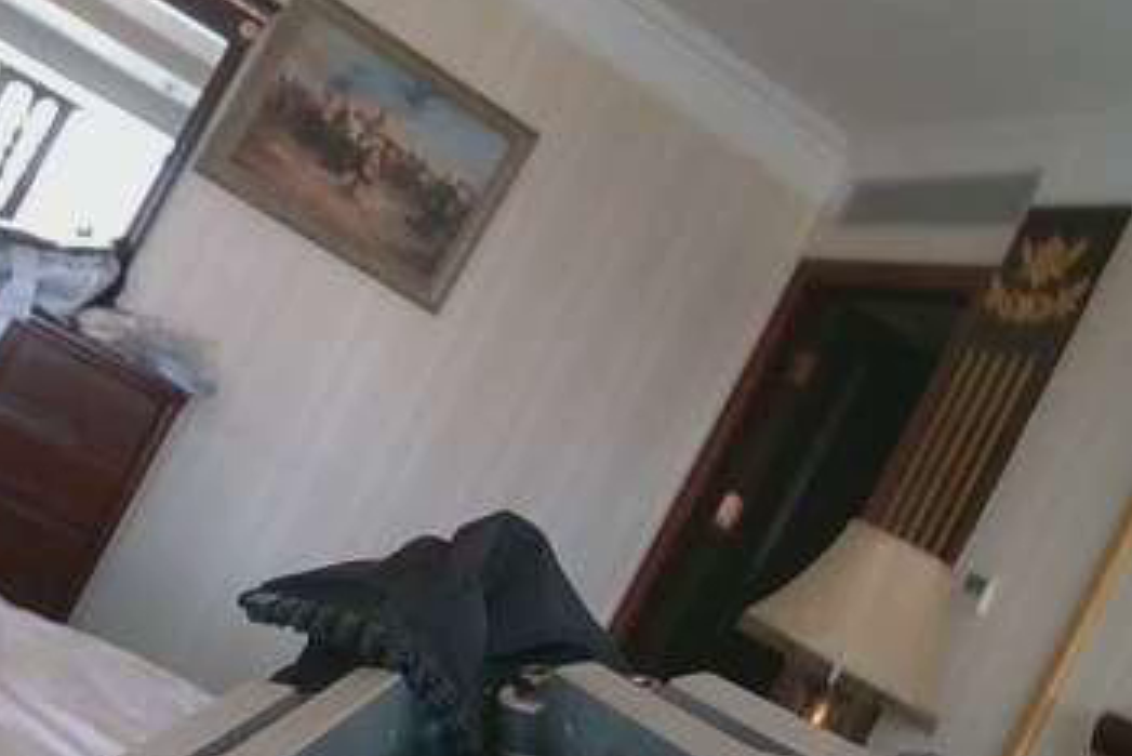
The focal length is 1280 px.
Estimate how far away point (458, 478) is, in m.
3.817
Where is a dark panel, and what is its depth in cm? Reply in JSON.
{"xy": [1026, 306], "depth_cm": 304.8}
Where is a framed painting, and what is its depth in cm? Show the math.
Location: (364, 144)
Opposite edges: (245, 72), (487, 223)
Size in the image = √((487 − 245)² + (223 − 72)²) = 285 px
Physical size ≈ 82.0 cm
Depth = focal length × physical size ÷ size in the image = 1280 × 82.0 ÷ 285 = 368.3 cm
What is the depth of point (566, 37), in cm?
377.5
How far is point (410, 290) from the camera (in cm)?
370.5
